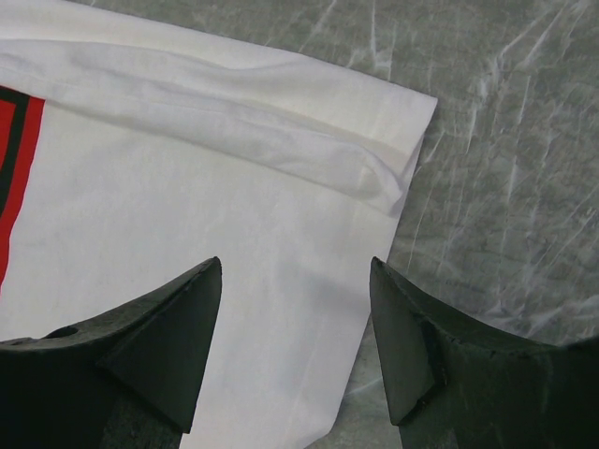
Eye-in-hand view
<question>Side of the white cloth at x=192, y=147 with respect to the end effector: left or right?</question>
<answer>In this image, the white cloth at x=192, y=147 sits on the gripper's left.</answer>
